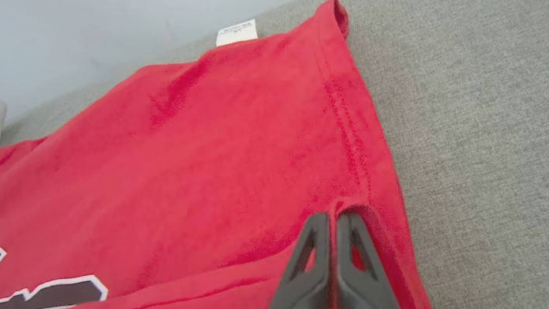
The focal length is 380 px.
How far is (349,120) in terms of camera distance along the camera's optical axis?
17.5cm

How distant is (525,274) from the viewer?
0.365ft

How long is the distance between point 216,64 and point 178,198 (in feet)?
0.301

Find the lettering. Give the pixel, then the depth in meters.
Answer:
(59, 294), 0.196 meters

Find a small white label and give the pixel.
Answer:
(236,31)

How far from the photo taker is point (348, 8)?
0.246m

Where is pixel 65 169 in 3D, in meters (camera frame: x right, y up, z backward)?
(-0.128, -0.011, -0.259)

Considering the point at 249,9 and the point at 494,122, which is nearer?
the point at 494,122

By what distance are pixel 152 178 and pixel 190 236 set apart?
0.163 feet

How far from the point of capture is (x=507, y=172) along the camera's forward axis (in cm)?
13.5

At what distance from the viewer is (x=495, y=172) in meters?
0.137

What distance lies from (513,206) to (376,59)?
0.359ft

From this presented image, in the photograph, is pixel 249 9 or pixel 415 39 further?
pixel 249 9

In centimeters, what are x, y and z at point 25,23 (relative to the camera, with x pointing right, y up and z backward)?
(-26.0, 13.6, -47.0)

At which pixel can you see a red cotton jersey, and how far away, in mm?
(161, 160), 224 mm

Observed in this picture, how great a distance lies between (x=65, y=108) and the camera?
0.329 meters

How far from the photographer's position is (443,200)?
13.9cm

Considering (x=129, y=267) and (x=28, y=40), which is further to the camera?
(x=28, y=40)

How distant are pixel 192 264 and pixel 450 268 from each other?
0.111 metres

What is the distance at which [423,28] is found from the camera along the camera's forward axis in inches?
8.00
